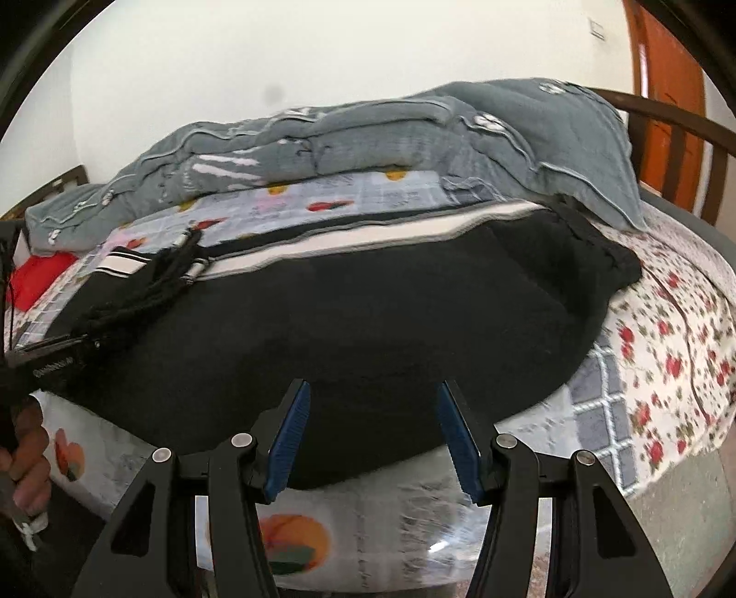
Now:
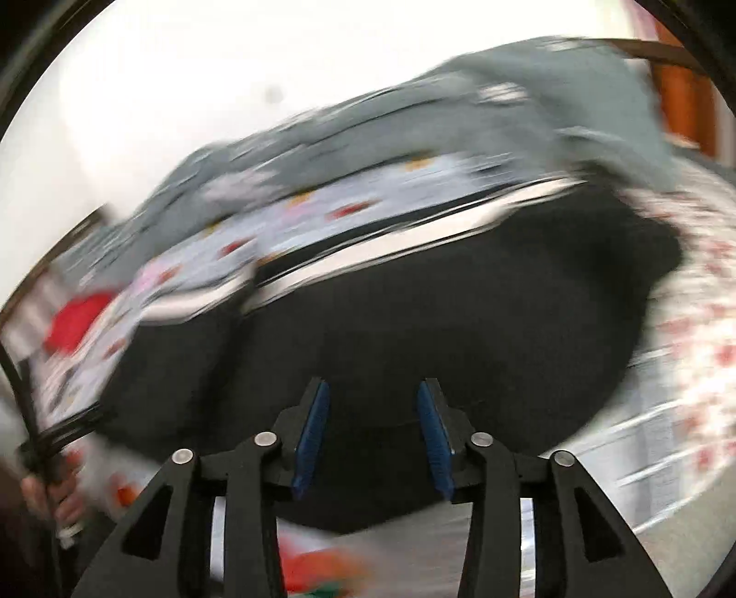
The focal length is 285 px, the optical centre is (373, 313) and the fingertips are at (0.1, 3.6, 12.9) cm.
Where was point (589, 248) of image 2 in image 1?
[554, 261]
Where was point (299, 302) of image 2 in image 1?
[273, 278]
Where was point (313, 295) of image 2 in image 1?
[288, 273]
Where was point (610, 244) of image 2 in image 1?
[574, 259]
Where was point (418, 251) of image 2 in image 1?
[395, 245]
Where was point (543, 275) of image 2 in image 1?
[508, 278]
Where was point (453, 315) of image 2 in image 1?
[424, 302]
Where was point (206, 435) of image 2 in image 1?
[164, 401]
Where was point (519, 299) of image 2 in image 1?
[483, 298]
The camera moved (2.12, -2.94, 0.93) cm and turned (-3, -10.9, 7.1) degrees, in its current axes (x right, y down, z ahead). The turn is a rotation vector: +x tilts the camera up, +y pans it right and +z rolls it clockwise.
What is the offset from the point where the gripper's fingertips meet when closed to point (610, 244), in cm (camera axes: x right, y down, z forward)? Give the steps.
Same point in image 1: (574, 259)
Lens distortion: too large to triangulate
Depth ≈ 15.1 cm
Right of the camera ≈ 17.5 cm
Down from the camera ≈ -5.1 cm
Offset = (right, down, depth) - fingertips = (17.5, -5.1, 15.1) - (0.1, 3.6, 12.9) = (17.4, -8.7, 2.2) cm
If I closed now, would that point be between the fingertips? no
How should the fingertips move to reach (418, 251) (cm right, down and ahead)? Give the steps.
Same point in image 1: (395, 245)
Lens distortion: small
Corrected for the turn = (395, 245) rotated by (3, 10.9, -7.1) degrees = (442, 221)
Disparity in y = 221 - 251 = -30 px
Pixels from centre = 221 - 313 = -92 px
Depth = (focal length * move down - pixels from centre * move ahead) / disparity = (285 * (-2.94) - (-92) * 0.93) / (-30) = (-837.9 - (-85.56)) / (-30) = -752.34 / (-30) = 25.1 cm
Right of the camera ≈ 4.1 cm
Down from the camera ≈ -5.6 cm
Offset = (right, down, depth) - fingertips = (4.1, -5.6, 25.1) - (0.1, 3.6, 12.9) = (4.0, -9.2, 12.2) cm
If I closed now, would that point be between the fingertips? no
